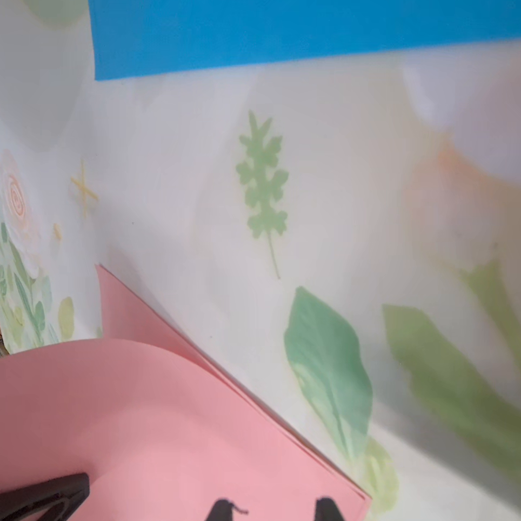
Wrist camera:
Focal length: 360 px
Horizontal side of the fingertips where the blue paper at pixel (175, 18) appears: left
Compared with the blue paper at pixel (175, 18), the pink paper at pixel (121, 409) is, in distance from the camera, farther.
On the horizontal axis of the image, the gripper is positioned relative to the pink paper at pixel (121, 409) on the right.
Sliding the blue paper at pixel (175, 18) over to the pink paper at pixel (121, 409) would move it in the image in this vertical direction: down.
